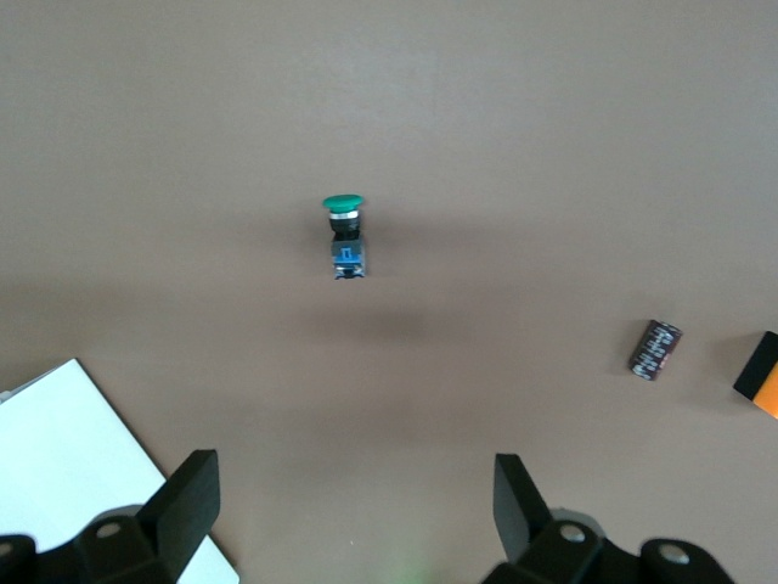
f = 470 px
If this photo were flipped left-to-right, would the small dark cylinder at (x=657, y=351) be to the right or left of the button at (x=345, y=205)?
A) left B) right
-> A) left
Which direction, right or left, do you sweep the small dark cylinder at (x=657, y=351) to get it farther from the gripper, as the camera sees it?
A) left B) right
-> B) right
